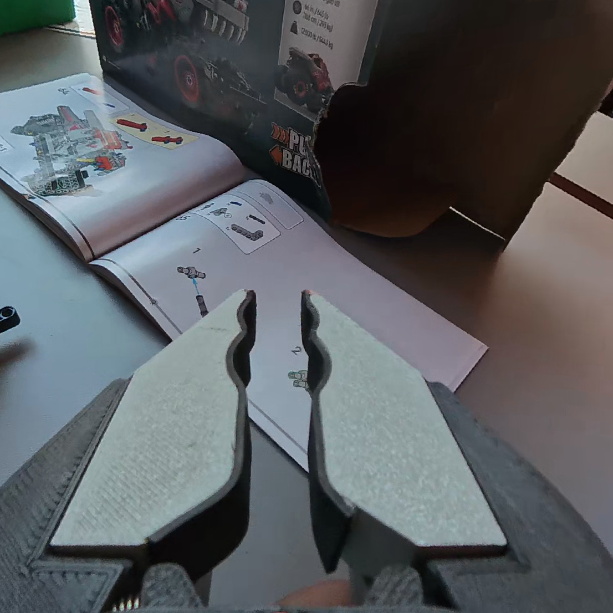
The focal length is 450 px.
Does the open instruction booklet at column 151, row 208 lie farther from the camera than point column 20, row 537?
yes
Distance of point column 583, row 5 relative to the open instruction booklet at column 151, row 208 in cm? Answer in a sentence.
Measured in 3D, the distance from the open instruction booklet at column 151, row 208 to point column 583, row 5 is 24.5cm.
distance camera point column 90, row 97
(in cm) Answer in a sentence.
From where the picture was taken, point column 90, row 97 is about 35.6cm away.
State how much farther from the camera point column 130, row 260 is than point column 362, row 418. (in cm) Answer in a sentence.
Relative to the camera, point column 130, row 260 is deeper than point column 362, row 418 by 15.2cm.
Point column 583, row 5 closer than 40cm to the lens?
yes
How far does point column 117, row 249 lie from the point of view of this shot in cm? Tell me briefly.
Point column 117, row 249 sits 25.0cm from the camera.
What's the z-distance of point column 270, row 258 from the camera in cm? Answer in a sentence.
Looking through the camera, point column 270, row 258 is about 26.8cm away.
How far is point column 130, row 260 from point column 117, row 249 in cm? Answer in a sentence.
The straight-line distance between point column 130, row 260 and point column 117, row 249 is 1.9cm.
